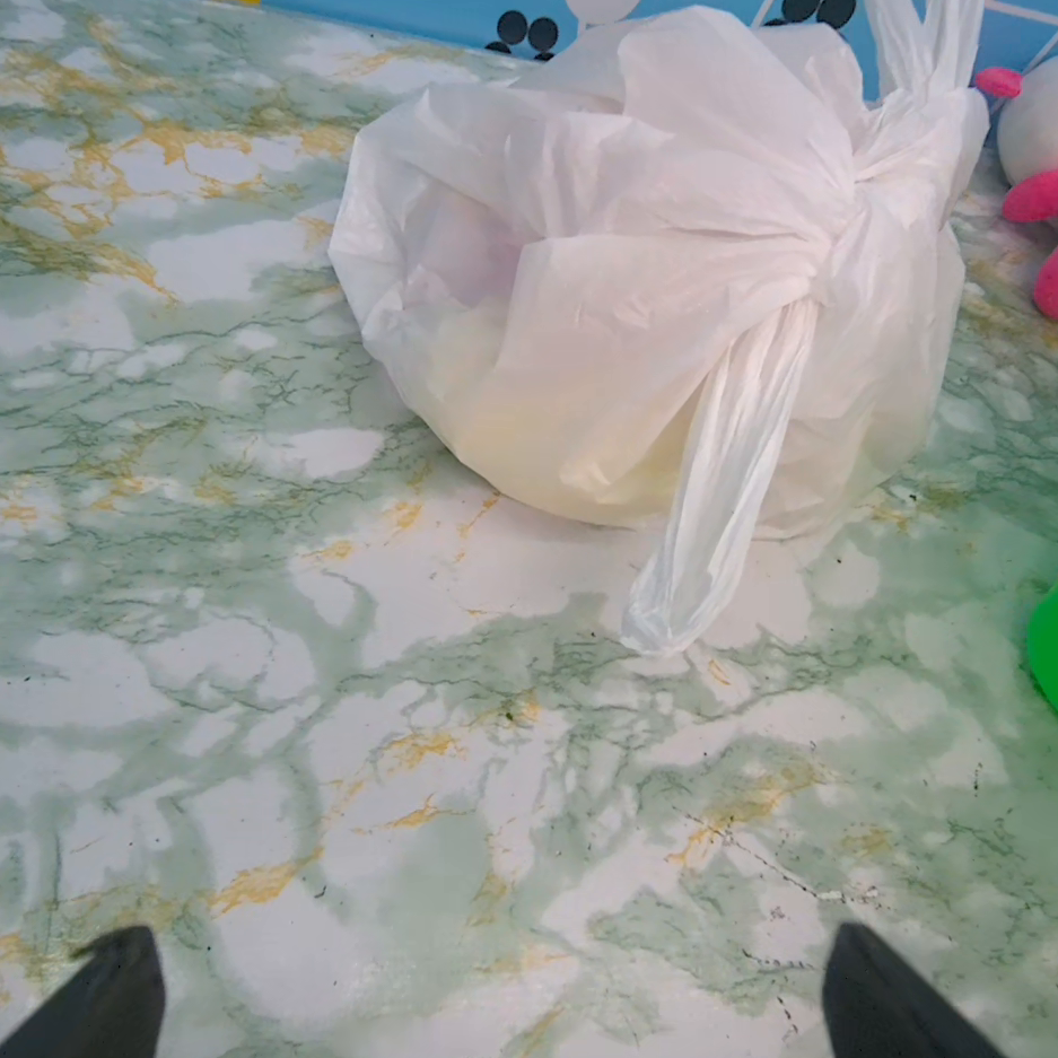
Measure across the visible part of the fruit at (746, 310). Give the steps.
Physical size ≈ 21.0 cm
Edges: (628, 21), (833, 522)
Size in pixels = sqrt((833 - 628)^2 + (522 - 21)^2) = 541 px
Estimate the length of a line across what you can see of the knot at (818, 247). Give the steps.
Physical size ≈ 4.5 cm
Edges: (795, 302), (852, 172)
Size in pixels = sqrt((852 - 795)^2 + (302 - 172)^2) = 142 px
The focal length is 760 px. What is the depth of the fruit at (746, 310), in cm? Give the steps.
Depth = focal length * physical size / size in pixels = 760 * 21.0 / 541 = 29.5 cm
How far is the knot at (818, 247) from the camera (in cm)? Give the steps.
Depth = focal length * physical size / size in pixels = 760 * 4.5 / 142 = 24.1 cm
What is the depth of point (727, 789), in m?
0.295
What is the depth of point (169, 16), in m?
0.438
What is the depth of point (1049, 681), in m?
0.333
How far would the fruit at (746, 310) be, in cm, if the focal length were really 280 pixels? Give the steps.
Depth = focal length * physical size / size in pixels = 280 * 21.0 / 541 = 10.9 cm
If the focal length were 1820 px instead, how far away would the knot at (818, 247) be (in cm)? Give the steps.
Depth = focal length * physical size / size in pixels = 1820 * 4.5 / 142 = 57.7 cm
